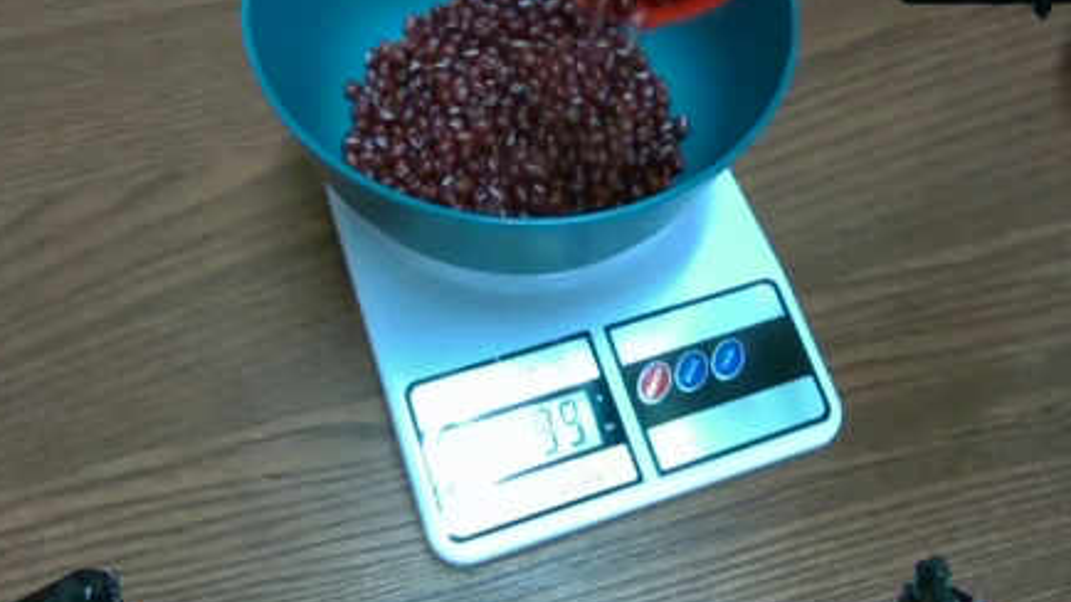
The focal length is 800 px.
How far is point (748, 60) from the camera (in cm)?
26.3
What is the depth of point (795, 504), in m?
0.283
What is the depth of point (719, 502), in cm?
28.3
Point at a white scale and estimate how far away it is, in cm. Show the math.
Position in the image: (608, 383)
Endpoints: (383, 382), (780, 269)
Apparent size = sqrt((780 - 383)^2 + (382 - 269)^2) = 413 px
Physical size ≈ 15.0 cm
Distance = focal length * physical size / apparent size = 800 * 15.0 / 413 = 29.1 cm
